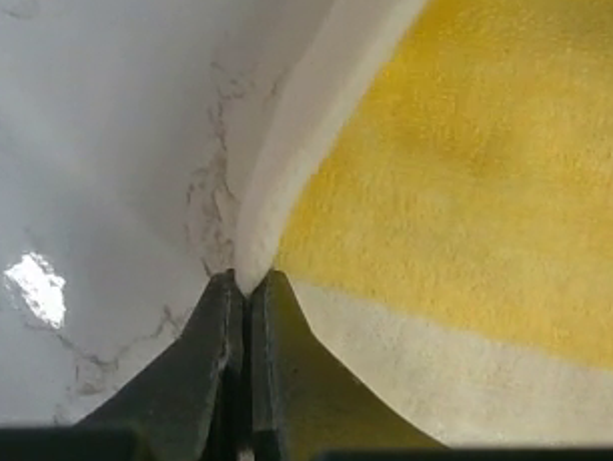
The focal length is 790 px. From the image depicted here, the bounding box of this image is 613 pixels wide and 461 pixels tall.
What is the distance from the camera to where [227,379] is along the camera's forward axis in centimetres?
9.7

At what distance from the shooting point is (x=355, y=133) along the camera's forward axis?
0.162 metres

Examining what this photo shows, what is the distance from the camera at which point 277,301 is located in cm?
12.8

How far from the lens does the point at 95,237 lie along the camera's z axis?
0.568ft

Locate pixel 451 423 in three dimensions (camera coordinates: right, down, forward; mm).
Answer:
(32, 43, 181)

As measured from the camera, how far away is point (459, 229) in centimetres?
16.5

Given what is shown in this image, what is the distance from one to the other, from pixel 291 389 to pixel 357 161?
0.079 metres

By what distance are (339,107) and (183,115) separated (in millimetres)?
37

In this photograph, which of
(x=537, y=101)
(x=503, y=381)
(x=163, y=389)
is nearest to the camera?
(x=163, y=389)

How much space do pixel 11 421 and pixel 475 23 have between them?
13.4 centimetres

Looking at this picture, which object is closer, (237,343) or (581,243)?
(237,343)

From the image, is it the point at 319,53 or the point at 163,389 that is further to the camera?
the point at 319,53

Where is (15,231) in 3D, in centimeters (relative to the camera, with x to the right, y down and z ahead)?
(-6.4, 0.0, 16.9)

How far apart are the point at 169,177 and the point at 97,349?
43mm

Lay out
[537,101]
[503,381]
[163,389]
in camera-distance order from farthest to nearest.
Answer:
[503,381]
[537,101]
[163,389]

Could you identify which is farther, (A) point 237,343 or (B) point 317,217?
(B) point 317,217

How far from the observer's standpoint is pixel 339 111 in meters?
0.159

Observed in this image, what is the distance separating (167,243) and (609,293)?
95 millimetres

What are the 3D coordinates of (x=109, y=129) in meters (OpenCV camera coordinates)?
(-0.043, -0.022, 0.169)

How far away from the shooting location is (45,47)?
0.536 ft

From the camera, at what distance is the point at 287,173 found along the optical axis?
0.510ft

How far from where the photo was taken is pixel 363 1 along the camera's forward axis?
6.53 inches

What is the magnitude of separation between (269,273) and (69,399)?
65mm
